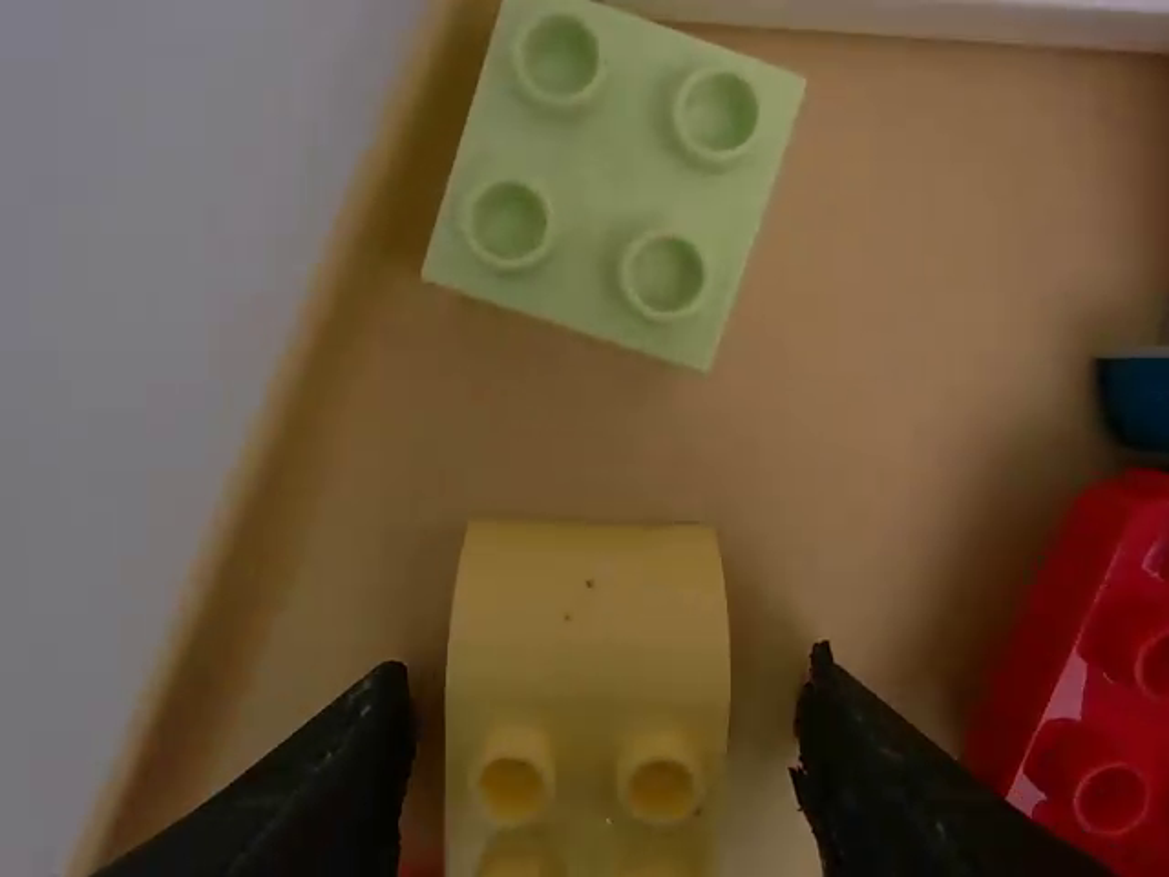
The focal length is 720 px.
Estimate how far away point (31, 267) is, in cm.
9.2
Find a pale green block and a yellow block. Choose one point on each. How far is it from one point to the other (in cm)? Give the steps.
Pale green block: at (612, 174), depth ≈ 7.2 cm
Yellow block: at (590, 620), depth ≈ 7.9 cm
Difference in the image plane ≈ 4.7 cm
Depth difference = 7.9 − 7.2 = 0.7 cm
Total distance = √(difference in the image plane² + depth difference²) = √(4.7² + 0.7²) = 4.8 cm
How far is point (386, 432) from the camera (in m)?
0.094
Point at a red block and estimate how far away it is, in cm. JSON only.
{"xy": [1095, 706], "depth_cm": 8.1}
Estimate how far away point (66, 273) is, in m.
0.092
